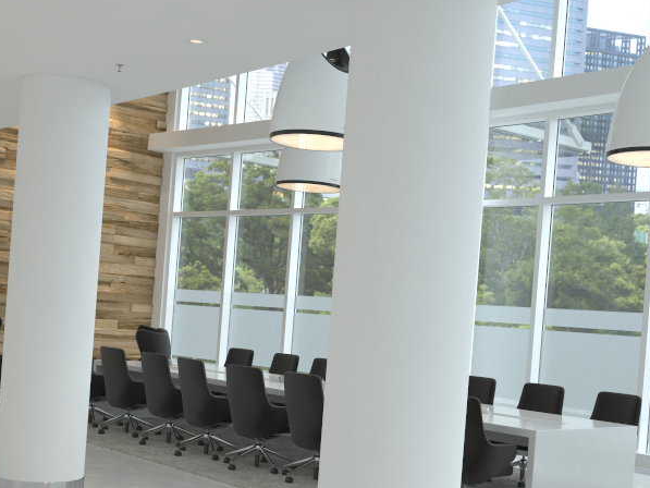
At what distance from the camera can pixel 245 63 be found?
257 inches

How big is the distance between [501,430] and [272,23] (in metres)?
3.60

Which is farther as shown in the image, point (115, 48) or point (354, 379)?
point (115, 48)

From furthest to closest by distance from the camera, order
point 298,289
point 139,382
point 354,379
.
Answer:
point 298,289, point 139,382, point 354,379

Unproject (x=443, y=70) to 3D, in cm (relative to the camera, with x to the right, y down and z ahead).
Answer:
(51, -74, 422)

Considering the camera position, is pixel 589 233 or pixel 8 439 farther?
pixel 589 233

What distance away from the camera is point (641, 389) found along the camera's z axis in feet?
35.8

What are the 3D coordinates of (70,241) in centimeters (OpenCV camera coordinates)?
(-188, -2, 718)

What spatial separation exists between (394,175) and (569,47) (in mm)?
9022

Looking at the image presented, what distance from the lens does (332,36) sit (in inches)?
226

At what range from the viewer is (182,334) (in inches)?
693

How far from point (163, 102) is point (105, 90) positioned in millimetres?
10865

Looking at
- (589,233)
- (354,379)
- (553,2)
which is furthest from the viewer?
(553,2)

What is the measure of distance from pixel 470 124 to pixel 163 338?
31.2 feet

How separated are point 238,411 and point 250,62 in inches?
143

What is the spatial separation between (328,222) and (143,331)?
3.77m

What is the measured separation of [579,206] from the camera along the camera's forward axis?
39.6 ft

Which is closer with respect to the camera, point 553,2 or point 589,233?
point 589,233

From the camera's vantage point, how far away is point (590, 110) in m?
11.9

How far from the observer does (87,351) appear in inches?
288

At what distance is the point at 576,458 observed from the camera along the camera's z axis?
24.6 ft

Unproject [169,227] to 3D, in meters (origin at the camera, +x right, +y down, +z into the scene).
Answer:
(-2.86, -0.30, 17.90)

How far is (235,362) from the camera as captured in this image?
42.5 feet
